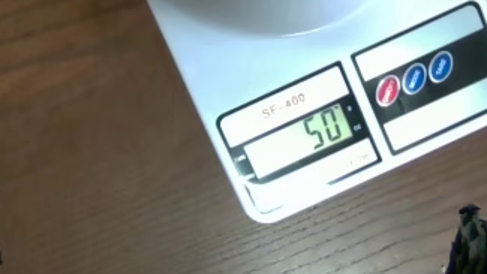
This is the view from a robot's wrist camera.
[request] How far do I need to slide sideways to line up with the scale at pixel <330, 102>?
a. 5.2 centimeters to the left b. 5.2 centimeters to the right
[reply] b
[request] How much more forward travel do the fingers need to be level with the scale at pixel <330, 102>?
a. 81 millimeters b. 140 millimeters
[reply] b
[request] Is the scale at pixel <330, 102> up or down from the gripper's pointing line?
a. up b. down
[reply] b
